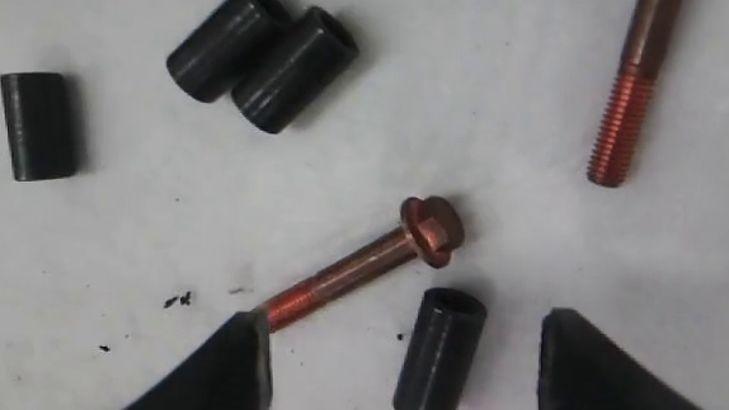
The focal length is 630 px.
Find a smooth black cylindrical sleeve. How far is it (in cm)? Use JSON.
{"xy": [452, 316], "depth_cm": 16.0}
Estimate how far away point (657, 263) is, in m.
0.16
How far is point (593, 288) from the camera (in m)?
0.16
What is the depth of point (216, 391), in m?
0.09
